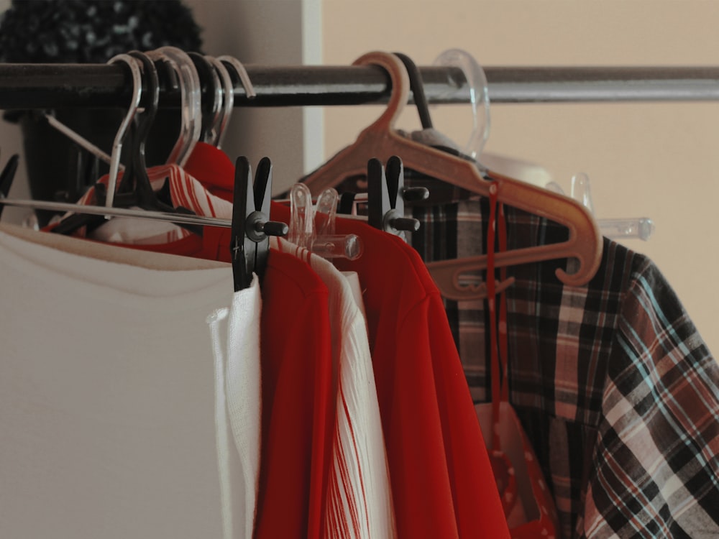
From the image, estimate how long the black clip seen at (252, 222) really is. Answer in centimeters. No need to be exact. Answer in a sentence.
Tip to tip, the black clip seen at (252, 222) measures about 8cm.
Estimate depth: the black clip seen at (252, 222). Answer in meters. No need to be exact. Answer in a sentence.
Along the camera's viewing axis, the black clip seen at (252, 222) is 0.68m out.
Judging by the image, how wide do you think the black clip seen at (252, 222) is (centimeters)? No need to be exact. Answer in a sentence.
A grasp on the black clip seen at (252, 222) requires a jaw opening of about 3cm.
